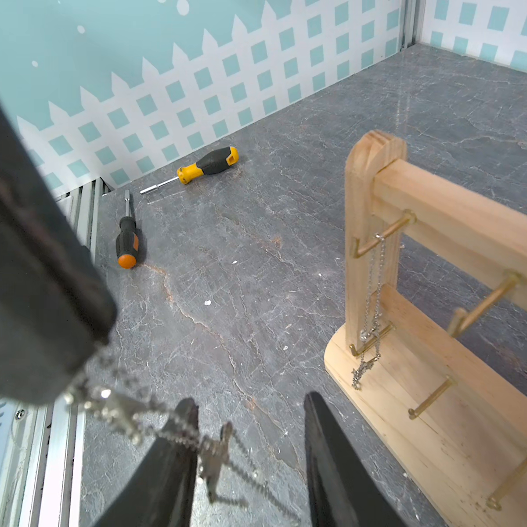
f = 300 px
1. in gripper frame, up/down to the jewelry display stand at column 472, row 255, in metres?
0.040 m up
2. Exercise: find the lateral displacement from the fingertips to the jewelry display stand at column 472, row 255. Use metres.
0.080 m to the right
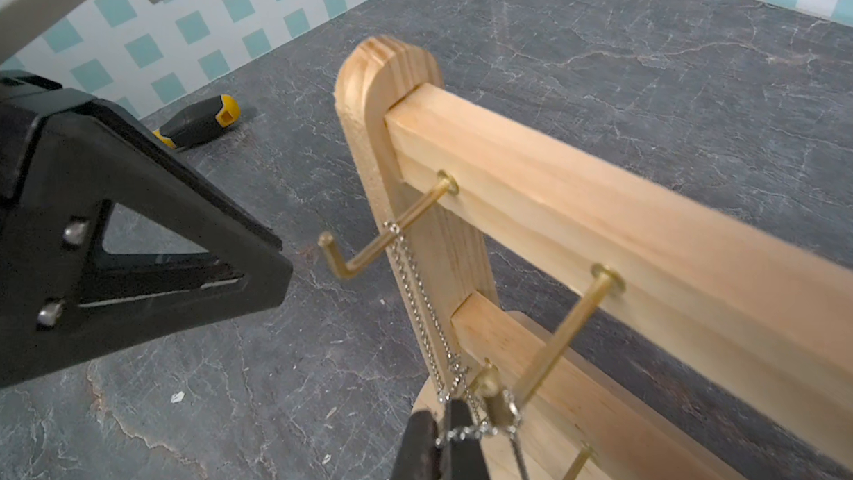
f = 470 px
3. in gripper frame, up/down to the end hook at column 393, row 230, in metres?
0.034 m up
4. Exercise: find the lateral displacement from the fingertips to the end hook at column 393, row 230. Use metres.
0.010 m to the left
